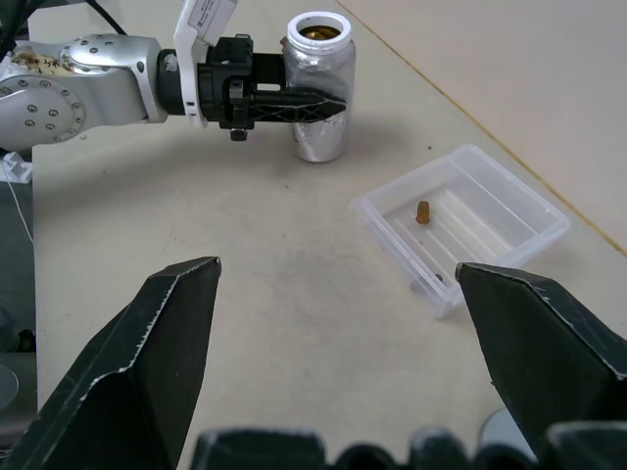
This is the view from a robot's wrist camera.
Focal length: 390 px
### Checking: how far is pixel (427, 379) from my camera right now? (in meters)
Close to 0.233 meters.

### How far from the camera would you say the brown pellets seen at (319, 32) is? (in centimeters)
The camera is 28.6 centimeters from the brown pellets seen at (319, 32).

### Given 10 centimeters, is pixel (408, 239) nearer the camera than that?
No.

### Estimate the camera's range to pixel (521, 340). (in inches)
Roughly 3.0 inches.

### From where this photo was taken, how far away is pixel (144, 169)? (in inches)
Roughly 13.8 inches.

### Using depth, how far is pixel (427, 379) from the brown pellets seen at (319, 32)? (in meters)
The distance is about 0.251 meters.

